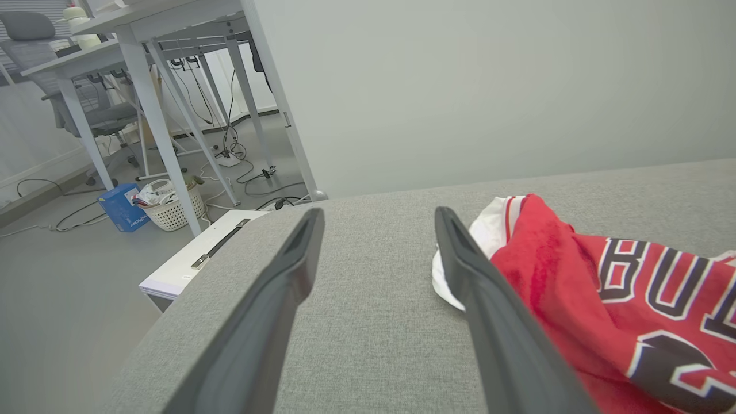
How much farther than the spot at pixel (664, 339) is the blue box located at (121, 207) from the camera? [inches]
43.9 inches

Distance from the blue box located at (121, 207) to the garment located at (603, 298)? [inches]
66.8 inches

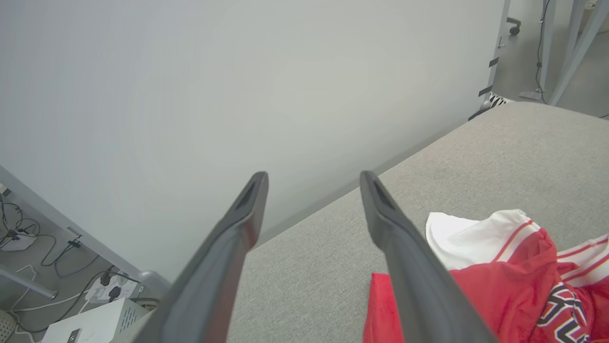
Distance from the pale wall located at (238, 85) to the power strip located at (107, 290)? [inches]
38.5 inches

